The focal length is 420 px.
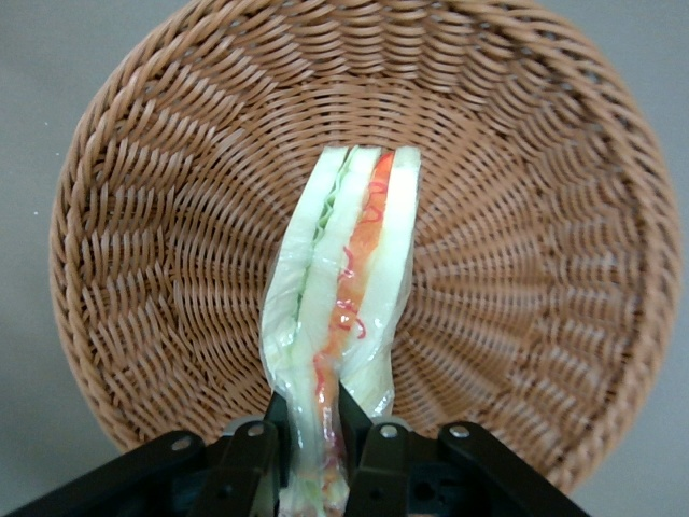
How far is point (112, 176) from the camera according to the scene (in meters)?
0.200

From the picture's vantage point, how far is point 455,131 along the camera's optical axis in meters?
0.220

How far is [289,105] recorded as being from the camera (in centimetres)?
22.2

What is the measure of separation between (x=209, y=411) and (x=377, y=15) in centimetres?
22.9

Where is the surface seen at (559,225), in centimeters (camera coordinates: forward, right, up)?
(22.3, 11.4, 2.1)

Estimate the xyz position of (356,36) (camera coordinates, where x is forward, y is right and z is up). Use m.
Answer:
(0.197, 0.004, 0.108)

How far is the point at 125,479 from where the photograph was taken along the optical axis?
9.6cm

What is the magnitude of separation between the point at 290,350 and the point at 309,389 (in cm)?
1.5

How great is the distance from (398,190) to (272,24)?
94 mm

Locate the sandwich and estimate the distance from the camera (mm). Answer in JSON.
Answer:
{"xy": [347, 323], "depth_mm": 147}

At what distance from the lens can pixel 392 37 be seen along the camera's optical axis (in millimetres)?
194

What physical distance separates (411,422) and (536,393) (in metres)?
0.073

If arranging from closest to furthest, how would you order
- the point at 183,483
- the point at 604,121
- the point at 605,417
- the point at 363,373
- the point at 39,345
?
the point at 183,483, the point at 363,373, the point at 604,121, the point at 605,417, the point at 39,345

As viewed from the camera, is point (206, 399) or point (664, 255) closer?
point (664, 255)

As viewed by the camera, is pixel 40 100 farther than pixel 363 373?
Yes

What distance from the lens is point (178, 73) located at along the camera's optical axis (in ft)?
0.617

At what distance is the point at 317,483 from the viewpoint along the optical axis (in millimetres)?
132

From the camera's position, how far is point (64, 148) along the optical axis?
0.795 ft
